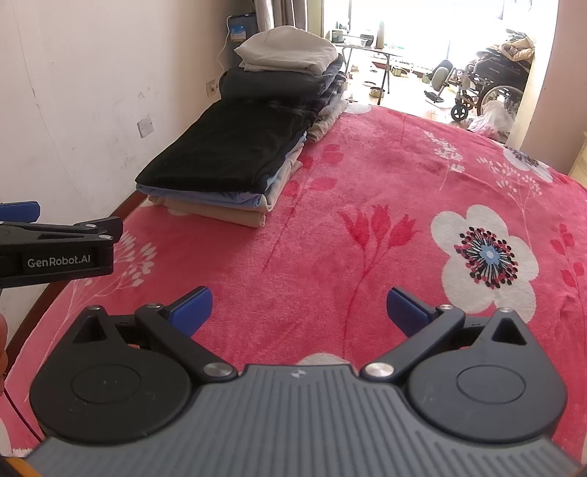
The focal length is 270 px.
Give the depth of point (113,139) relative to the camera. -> approximately 1037 millimetres
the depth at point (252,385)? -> approximately 50 millimetres
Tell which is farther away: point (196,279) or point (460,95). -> point (460,95)
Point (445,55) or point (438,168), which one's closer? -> point (438,168)
